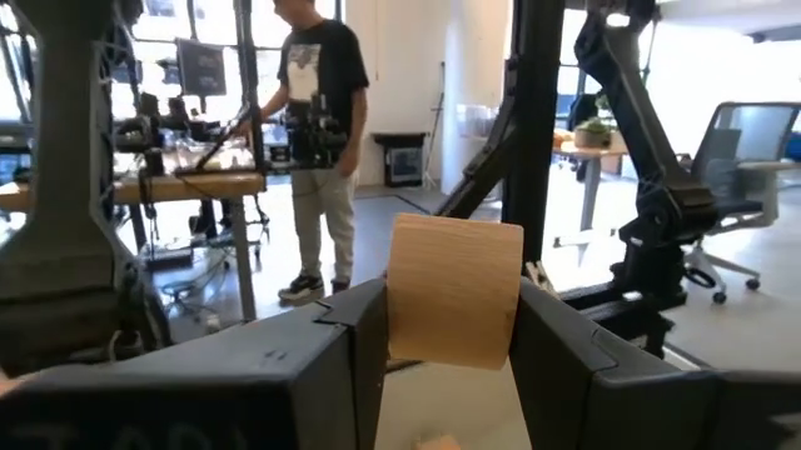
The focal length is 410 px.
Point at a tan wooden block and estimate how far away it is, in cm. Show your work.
Position in the image: (453, 290)
Edges: (444, 363), (460, 219)
Size in the image = √((460 − 444)² + (363 − 219)²) = 145 px
Physical size ≈ 3.6 cm
Depth = focal length × physical size / size in the image = 410 × 3.6 / 145 = 10.2 cm
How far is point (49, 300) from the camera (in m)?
0.249
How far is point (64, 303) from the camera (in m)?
0.251
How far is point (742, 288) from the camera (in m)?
2.518
